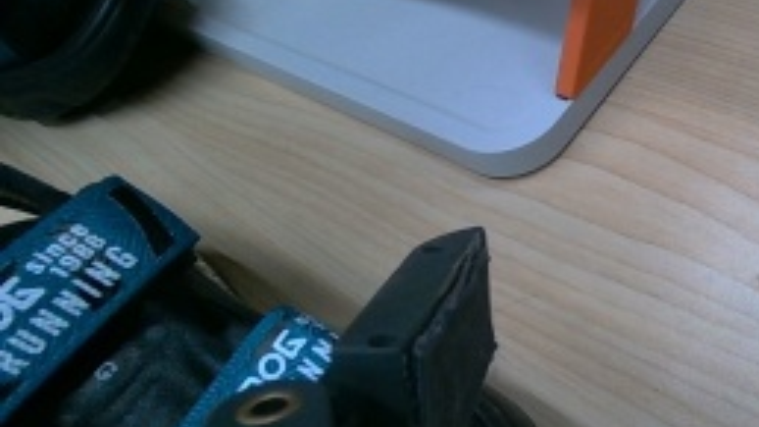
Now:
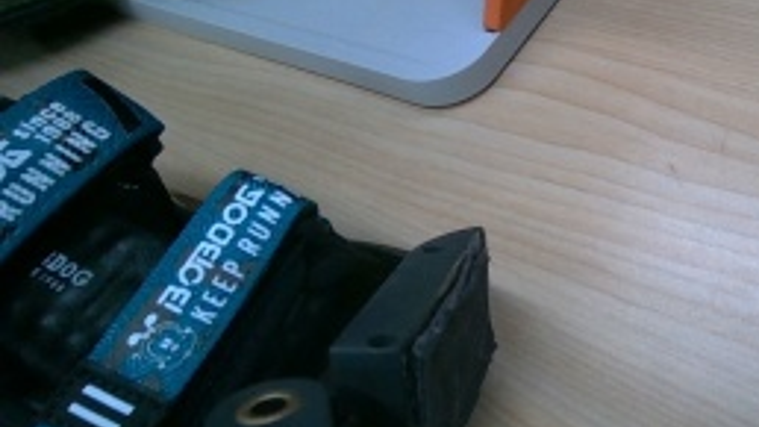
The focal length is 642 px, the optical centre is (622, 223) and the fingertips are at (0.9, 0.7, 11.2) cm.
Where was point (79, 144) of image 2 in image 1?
[100, 276]
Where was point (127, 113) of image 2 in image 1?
[159, 229]
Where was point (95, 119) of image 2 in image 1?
[121, 242]
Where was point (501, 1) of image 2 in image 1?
[578, 66]
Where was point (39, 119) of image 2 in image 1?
[57, 247]
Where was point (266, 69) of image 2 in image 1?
[319, 114]
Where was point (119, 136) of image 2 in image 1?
[147, 262]
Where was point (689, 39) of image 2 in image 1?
out of view
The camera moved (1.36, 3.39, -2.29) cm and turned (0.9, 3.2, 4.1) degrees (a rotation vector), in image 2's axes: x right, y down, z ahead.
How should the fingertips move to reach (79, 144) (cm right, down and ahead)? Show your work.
Same point in image 1: (100, 276)
Lens distortion: small
Corrected for the turn = (100, 276) rotated by (-0.9, -3.2, -4.1) degrees = (42, 329)
Parallax in y = 329 - 144 = 185 px
Pixels from centre = 329 - 223 = 106 px
Depth = (focal length · move down - pixels from centre · move ahead) / parallax = (642 · 3.39 - 106 · (-2.29)) / 185 = (2176.38 - (-242.74)) / 185 = 2419.12 / 185 = 13.1 cm
Right of the camera = (x - centre x) · depth / focal length = (79 - 622) · 13.1 / 642 = -11.1 cm
Down from the camera = (y - centre y) · depth / focal length = (144 - 223) · 13.1 / 642 = -1.6 cm
From the fingertips = (right, down, depth) - fingertips = (-11.1, -1.6, 13.1) - (0.9, 0.7, 11.2) = (-12.0, -2.3, 1.9) cm
Between the fingers? no
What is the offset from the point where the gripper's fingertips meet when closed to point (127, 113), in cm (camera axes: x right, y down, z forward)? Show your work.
Same point in image 1: (159, 229)
Lens distortion: small
Corrected for the turn = (159, 229) rotated by (-0.9, -3.2, -4.1) degrees = (104, 275)
Parallax in y = 275 - 113 = 162 px
Pixels from centre = 275 - 223 = 52 px
Depth = (focal length · move down - pixels from centre · move ahead) / parallax = (642 · 3.39 - 52 · (-2.29)) / 162 = (2176.38 - (-119.08)) / 162 = 2295.46 / 162 = 14.2 cm
Right of the camera ≈ -11.1 cm
Down from the camera ≈ -2.5 cm
From the fingertips = (right, down, depth) - fingertips = (-11.1, -2.5, 14.2) - (0.9, 0.7, 11.2) = (-12.0, -3.2, 3.0) cm
Between the fingers? no
